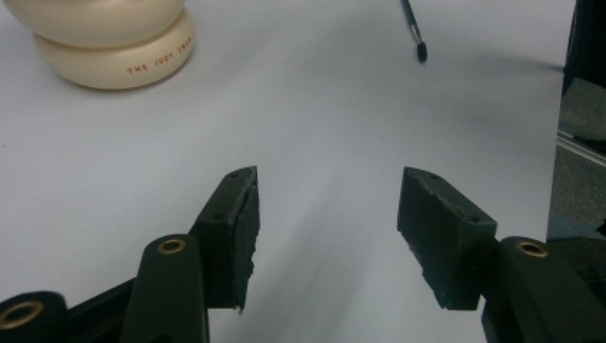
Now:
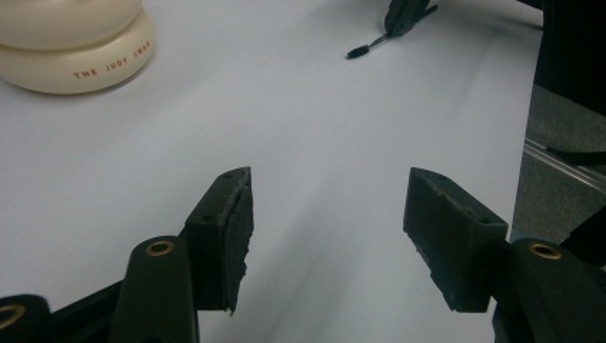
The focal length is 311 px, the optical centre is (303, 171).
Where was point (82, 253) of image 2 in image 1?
[143, 238]
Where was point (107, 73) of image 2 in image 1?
[156, 68]
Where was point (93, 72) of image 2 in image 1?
[144, 67]
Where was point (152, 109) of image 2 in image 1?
[195, 102]
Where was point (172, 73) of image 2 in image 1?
[211, 67]
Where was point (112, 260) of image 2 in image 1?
hidden
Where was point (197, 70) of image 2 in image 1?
[235, 64]
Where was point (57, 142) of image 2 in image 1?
[112, 135]
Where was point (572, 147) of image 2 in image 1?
[601, 135]
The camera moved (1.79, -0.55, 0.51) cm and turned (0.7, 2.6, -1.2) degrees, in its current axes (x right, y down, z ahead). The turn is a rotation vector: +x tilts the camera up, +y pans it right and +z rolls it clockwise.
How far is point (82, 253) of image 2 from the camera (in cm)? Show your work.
Same point in image 1: (143, 238)
Lens distortion: small
Without the rotation = (143, 238) rotated by (-0.7, -2.6, 1.2) degrees = (123, 240)
Shift in x = 123 - 82 = 41 px
Pixels from centre = 123 - 303 = -180 px
Depth = (focal length * move right - pixels from centre * move ahead) / shift = (311 * 1.79 - (-180) * 0.51) / 41 = (556.69 - (-91.8)) / 41 = 648.49 / 41 = 15.8 cm
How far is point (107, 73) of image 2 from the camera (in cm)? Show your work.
Same point in image 1: (156, 68)
Lens distortion: small
Without the rotation = (156, 68) rotated by (-0.7, -2.6, 1.2) degrees = (141, 67)
Shift in x = 141 - 107 = 34 px
Pixels from centre = 141 - 303 = -162 px
Depth = (focal length * move right - pixels from centre * move ahead) / shift = (311 * 1.79 - (-162) * 0.51) / 34 = (556.69 - (-82.62)) / 34 = 639.31 / 34 = 18.8 cm
